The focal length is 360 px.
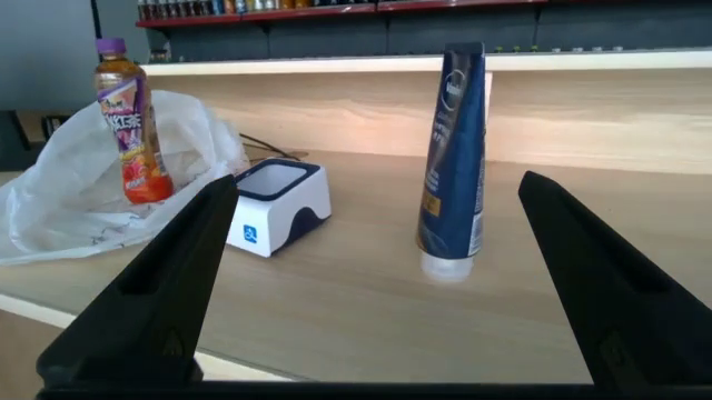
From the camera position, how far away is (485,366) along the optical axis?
0.248m

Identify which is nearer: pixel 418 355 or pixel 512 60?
pixel 418 355

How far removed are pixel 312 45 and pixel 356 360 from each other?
2.045m

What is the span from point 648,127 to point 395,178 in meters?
0.361

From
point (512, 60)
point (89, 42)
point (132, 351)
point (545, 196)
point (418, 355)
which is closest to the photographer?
point (132, 351)

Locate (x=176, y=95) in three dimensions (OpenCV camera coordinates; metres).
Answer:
(-0.273, -0.160, 0.568)

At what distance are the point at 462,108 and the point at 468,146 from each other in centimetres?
2.8

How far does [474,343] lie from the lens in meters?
0.265

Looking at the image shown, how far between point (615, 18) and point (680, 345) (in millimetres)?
2098

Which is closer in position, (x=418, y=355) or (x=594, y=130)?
(x=418, y=355)

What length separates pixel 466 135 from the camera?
266 millimetres

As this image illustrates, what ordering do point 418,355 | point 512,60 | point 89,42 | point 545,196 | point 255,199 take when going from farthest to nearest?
point 89,42
point 512,60
point 255,199
point 418,355
point 545,196

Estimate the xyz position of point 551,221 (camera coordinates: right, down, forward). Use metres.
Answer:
(0.055, 0.006, 0.103)

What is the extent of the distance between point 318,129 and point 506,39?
1.453 metres

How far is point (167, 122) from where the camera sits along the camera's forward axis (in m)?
0.596

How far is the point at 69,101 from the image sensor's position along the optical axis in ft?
2.431

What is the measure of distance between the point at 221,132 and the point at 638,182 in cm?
60.5

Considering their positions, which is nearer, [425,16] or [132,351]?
[132,351]

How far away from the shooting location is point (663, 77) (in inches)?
19.08

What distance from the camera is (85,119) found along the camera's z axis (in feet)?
1.795

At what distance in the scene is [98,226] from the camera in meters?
0.449

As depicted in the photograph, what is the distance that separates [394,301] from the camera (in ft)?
1.018

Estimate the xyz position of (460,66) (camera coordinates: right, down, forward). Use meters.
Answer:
(0.072, -0.090, 0.251)
